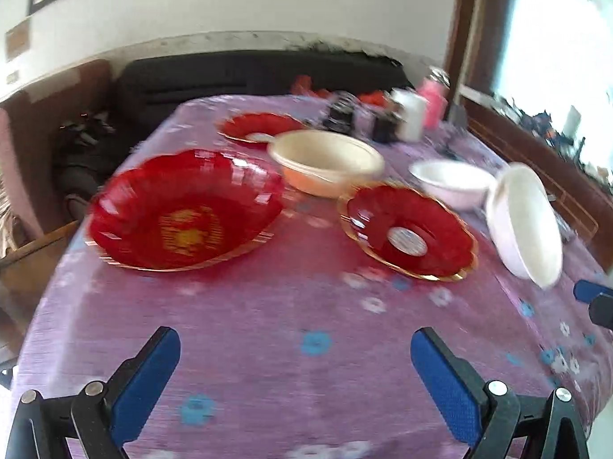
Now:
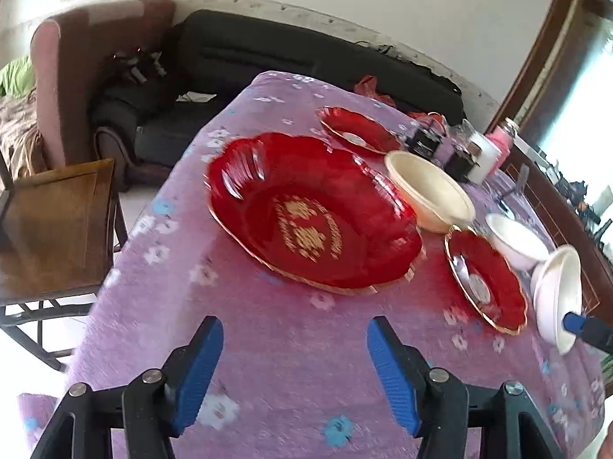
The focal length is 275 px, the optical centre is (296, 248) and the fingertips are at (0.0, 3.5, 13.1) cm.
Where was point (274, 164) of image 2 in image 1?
[154, 185]
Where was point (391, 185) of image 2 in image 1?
[261, 164]
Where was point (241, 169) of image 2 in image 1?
[124, 197]
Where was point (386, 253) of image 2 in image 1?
[249, 224]
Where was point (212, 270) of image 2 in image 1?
[100, 282]
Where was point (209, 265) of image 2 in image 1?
[97, 279]
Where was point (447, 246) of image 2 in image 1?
[343, 206]
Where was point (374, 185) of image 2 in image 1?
[232, 168]
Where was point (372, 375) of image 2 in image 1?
[244, 354]
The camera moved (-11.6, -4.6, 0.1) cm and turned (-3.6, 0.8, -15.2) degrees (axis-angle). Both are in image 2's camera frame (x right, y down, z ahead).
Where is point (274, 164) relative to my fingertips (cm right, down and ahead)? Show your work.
Match in image 1: (154, 185)
Lens distortion: too large to triangulate
Depth by eye ≈ 27.5 cm
Right of the camera ≈ -2.2 cm
Down from the camera ≈ -8.8 cm
From the fingertips = (right, down, depth) − fingertips = (-2.2, -8.8, 27.5) − (0.0, 3.5, 13.1) = (-2.2, -12.3, 14.4) cm
If I closed now, would that point be between the fingertips? no
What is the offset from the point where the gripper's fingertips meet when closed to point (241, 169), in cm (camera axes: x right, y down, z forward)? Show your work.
Match in image 1: (124, 197)
Lens distortion: too large to triangulate
Depth by eye ≈ 24.7 cm
Right of the camera ≈ -5.1 cm
Down from the camera ≈ -7.4 cm
From the fingertips = (right, down, depth) − fingertips = (-5.1, -7.4, 24.7) − (0.0, 3.5, 13.1) = (-5.1, -10.9, 11.6) cm
If I closed now, would that point be between the fingertips? no
